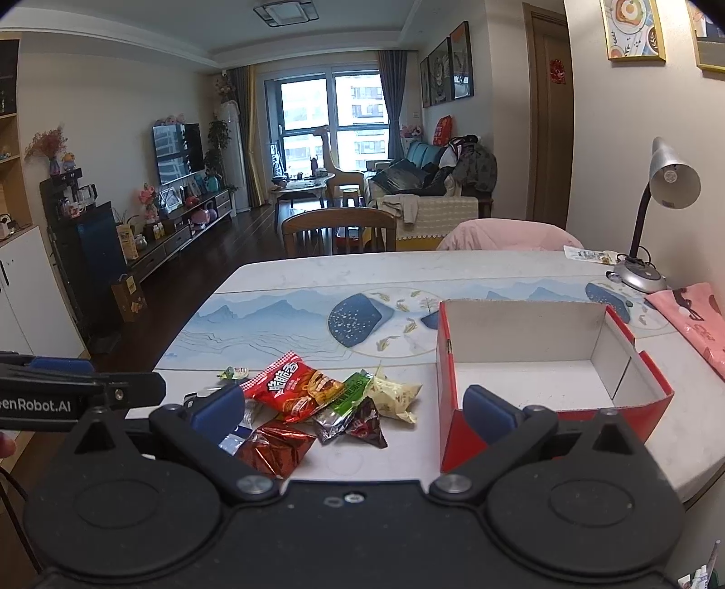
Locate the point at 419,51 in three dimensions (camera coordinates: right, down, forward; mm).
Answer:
(861, -3487, 3535)

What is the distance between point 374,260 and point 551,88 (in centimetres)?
224.2

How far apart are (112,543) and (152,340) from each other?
2.277m

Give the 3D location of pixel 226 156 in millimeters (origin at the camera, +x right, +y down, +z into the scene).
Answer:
(-1859, -2178, 4241)

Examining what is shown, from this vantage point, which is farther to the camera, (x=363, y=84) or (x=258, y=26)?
(x=363, y=84)

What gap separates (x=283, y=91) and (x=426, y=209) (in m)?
3.767

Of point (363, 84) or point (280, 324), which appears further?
point (363, 84)

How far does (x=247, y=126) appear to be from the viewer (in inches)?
168.27

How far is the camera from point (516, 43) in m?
1.604

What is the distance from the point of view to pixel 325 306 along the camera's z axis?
687 millimetres

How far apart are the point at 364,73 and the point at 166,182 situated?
3.204 m

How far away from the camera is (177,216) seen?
3086 mm

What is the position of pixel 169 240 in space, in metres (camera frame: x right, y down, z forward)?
(-1.787, -0.658, 2.836)

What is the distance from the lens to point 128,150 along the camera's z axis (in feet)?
8.103

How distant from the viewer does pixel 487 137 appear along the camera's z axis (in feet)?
6.936

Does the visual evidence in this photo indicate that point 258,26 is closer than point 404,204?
No

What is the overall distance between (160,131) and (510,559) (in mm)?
4133

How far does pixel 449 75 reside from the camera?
2603mm

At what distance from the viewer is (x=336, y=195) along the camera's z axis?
4465mm

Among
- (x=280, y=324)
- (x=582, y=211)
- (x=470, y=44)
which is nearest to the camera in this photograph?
(x=280, y=324)

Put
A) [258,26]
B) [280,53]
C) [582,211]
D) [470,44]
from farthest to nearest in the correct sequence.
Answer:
[280,53]
[258,26]
[470,44]
[582,211]

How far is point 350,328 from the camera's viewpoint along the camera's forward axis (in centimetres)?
61.4

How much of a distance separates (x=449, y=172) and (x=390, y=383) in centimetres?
225.0
